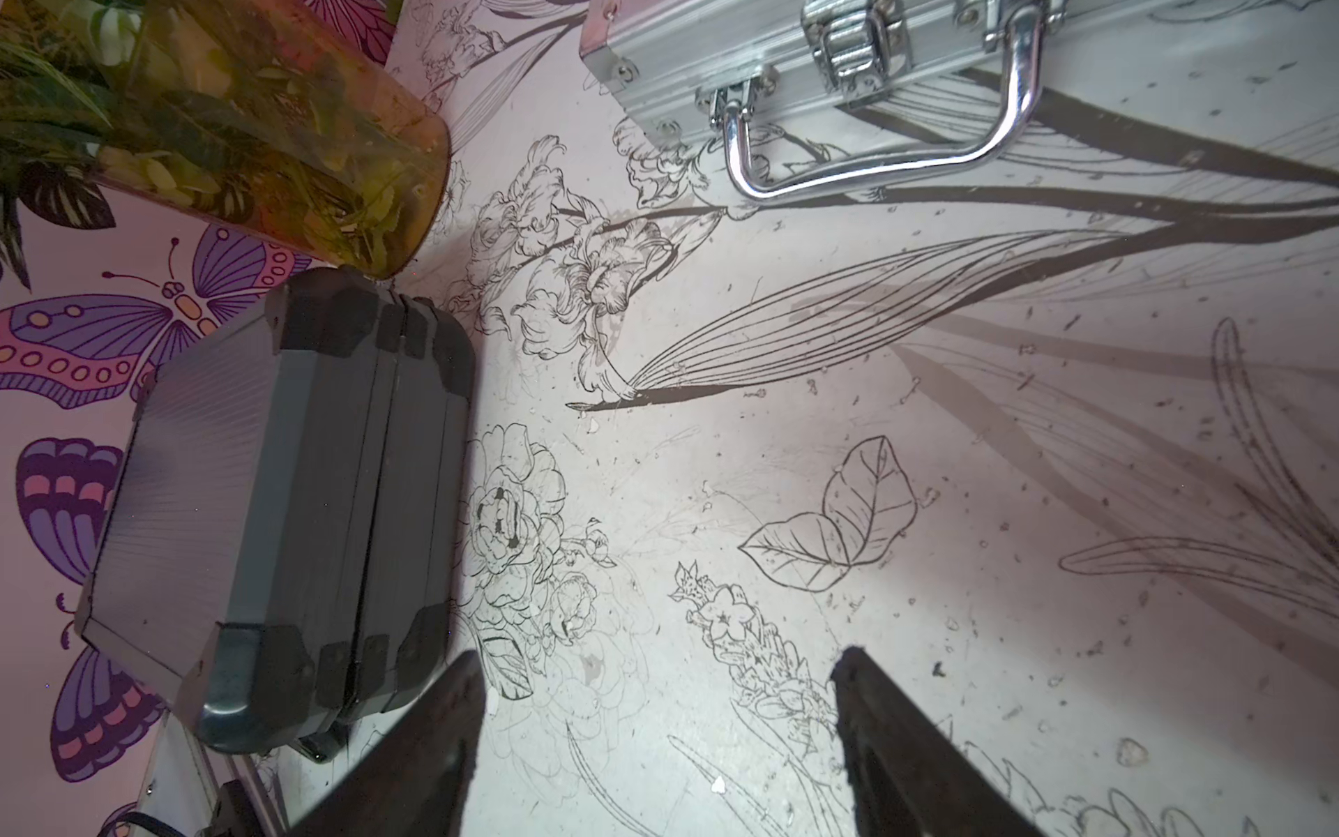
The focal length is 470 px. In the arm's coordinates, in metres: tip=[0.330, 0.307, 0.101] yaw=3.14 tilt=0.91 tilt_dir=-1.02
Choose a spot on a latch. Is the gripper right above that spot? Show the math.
Latch: at (853, 30)
Where the gripper would land: (803, 627)
Gap right in the picture ≈ 0.045 m
Gap up in the picture ≈ 0.179 m
Picture right, in the arm's axes = (cos(yaw), sin(yaw)) = (cos(3.14), sin(3.14)) = (-1.000, 0.002)
Picture up, in the arm's axes = (-sin(yaw), cos(yaw)) = (-0.002, -1.000)
Move = gap right × picture right + gap up × picture up = 0.045 × (-1.000, 0.002) + 0.179 × (-0.002, -1.000) = (-0.045, -0.179) m
Target = tip + move = (0.330, 0.307) + (-0.045, -0.179) = (0.285, 0.128) m
Distance to move = √((-0.045)² + (-0.179)²) = 0.185 m
Lined up (within 0.02 m)? 0.185 ≥ 0.02, so no
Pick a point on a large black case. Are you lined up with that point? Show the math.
Large black case: at (267, 588)
Where the gripper would land: (803, 627)
Gap right in the picture ≈ -0.204 m
Gap up in the picture ≈ 0.008 m
Picture right, in the arm's axes = (cos(yaw), sin(yaw)) = (cos(3.14), sin(3.14)) = (-1.000, 0.002)
Picture up, in the arm's axes = (-sin(yaw), cos(yaw)) = (-0.002, -1.000)
Move = gap right × picture right + gap up × picture up = -0.204 × (-1.000, 0.002) + 0.008 × (-0.002, -1.000) = (0.204, -0.008) m
Target = tip + move = (0.330, 0.307) + (0.204, -0.008) = (0.534, 0.299) m
Distance to move = √(0.204² + (-0.008)²) = 0.204 m
Lined up (within 0.02 m)? 0.204 ≥ 0.02, so no
